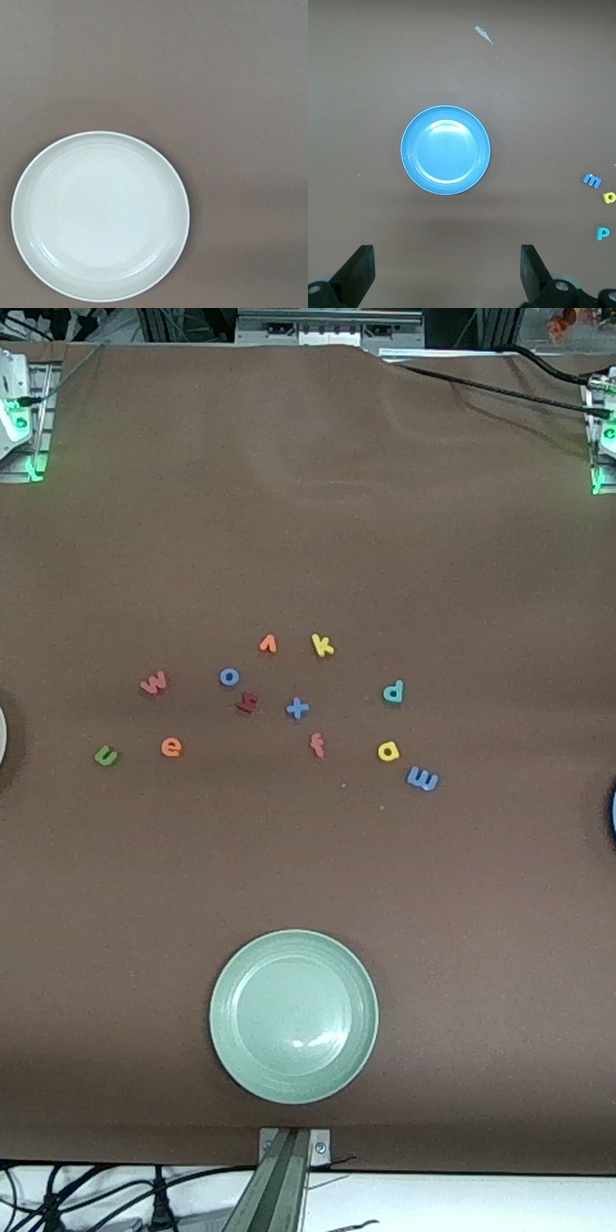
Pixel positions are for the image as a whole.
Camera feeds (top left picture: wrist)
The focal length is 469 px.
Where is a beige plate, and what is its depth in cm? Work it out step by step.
Location: (100, 216)
Endpoints: (38, 154), (162, 278)
Size in the image = sqrt((162 - 38)**2 + (278 - 154)**2) = 175 px
Physical size ~ 19.8 cm
Distance from the camera = focal length * physical size / size in the image = 469 * 19.8 / 175 = 53.1 cm
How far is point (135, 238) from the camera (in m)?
0.547
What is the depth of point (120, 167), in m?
0.529
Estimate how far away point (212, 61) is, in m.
0.514
